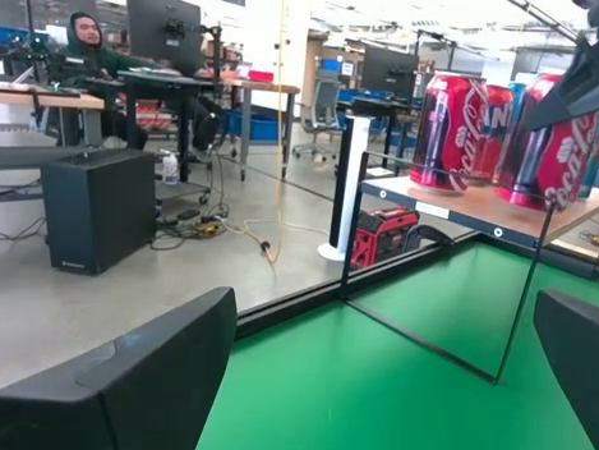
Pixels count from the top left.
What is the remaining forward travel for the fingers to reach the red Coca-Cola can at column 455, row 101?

13.2 inches

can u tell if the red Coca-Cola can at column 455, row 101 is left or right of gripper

right

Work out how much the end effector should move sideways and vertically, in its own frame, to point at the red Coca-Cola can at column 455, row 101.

right 3.7 inches; up 1.6 inches

